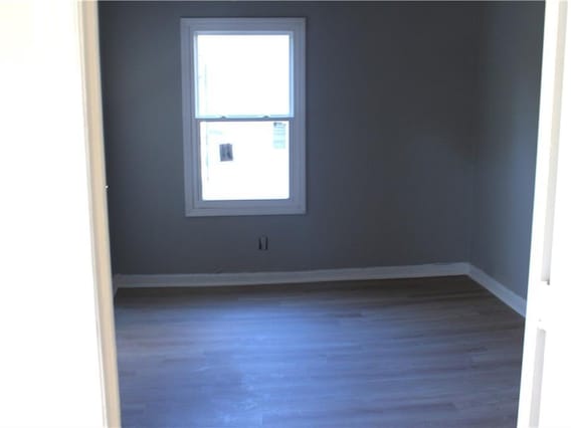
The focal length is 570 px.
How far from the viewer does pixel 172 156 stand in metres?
4.53

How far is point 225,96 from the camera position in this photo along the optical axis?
450 cm

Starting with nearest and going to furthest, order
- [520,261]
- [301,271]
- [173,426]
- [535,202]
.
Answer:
[535,202] → [173,426] → [520,261] → [301,271]

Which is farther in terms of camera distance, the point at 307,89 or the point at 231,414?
the point at 307,89

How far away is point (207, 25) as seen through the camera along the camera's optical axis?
4.36 metres

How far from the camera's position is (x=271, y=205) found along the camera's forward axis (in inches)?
185

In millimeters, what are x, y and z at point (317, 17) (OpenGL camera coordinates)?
(249, 1544, -4457)

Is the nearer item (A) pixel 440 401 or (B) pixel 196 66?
(A) pixel 440 401

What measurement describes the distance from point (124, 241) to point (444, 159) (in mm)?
2749

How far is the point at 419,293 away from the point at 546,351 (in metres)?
3.46

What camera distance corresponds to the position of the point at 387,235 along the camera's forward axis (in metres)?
4.84

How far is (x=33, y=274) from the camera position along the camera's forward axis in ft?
3.10

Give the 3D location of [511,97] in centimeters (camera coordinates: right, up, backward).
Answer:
(165, 85, -415)

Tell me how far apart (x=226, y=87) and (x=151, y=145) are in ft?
2.46

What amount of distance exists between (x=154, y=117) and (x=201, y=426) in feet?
8.63

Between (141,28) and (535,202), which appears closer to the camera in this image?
(535,202)

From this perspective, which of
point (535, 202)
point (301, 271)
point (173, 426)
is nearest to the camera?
point (535, 202)

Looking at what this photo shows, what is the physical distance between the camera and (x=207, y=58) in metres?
4.44

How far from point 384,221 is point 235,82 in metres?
1.69

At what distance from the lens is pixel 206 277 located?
4.73 metres

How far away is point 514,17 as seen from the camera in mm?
4067

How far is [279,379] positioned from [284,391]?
5.5 inches

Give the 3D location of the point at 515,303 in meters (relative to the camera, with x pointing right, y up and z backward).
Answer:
(1.65, -0.65, -4.08)
